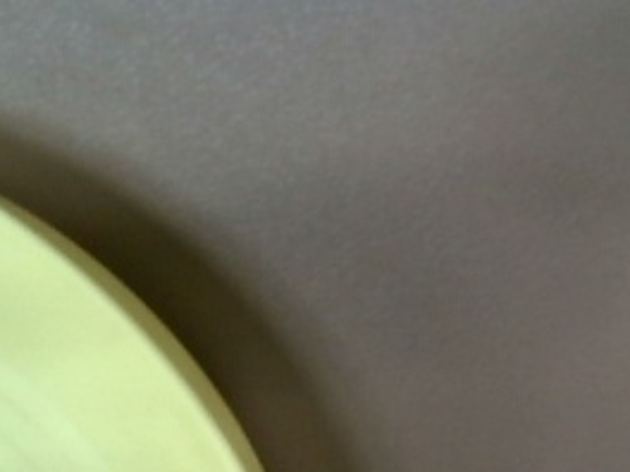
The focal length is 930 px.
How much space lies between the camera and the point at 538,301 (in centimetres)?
13.5

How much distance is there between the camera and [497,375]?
0.139m

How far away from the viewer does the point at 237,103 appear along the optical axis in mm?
142

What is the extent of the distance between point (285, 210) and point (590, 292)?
0.047 metres

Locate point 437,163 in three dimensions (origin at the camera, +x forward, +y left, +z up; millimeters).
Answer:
(135, -18, 10)

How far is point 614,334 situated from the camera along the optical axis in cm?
13.3

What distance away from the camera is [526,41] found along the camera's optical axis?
12.8 cm

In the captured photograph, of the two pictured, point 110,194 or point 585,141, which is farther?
point 110,194

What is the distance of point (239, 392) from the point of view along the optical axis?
152mm

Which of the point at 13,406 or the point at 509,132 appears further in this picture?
the point at 13,406

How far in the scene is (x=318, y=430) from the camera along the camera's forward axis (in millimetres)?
149

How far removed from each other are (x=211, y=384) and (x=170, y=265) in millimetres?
20

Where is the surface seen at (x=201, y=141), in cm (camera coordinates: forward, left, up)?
(14.5, 1.7, 1.4)

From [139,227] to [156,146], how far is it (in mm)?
13

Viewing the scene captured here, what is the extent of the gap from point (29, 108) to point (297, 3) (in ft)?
0.151

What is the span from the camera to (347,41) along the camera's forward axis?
135mm

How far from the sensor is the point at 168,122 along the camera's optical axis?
0.146 metres

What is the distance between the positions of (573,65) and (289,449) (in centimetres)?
7.5

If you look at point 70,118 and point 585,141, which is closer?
point 585,141

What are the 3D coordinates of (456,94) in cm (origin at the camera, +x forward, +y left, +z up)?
(13.2, -2.0, 2.0)
